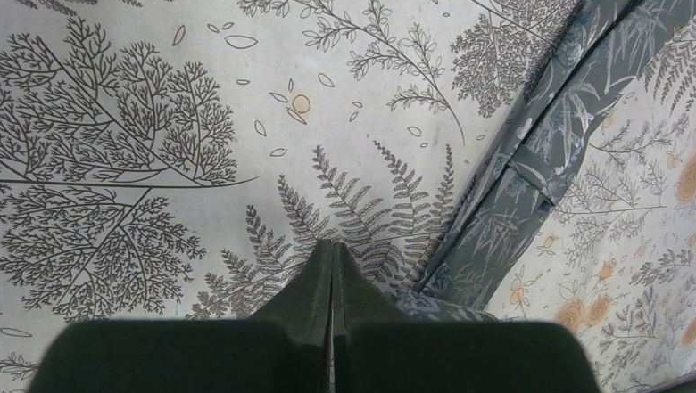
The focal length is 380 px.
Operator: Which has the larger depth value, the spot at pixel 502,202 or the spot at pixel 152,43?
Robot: the spot at pixel 502,202
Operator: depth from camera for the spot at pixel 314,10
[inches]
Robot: 5.8 in
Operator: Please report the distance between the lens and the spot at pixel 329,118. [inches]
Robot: 6.4 in
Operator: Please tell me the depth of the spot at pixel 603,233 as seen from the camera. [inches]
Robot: 11.4 in
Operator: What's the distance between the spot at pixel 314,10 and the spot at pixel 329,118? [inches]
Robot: 1.6 in
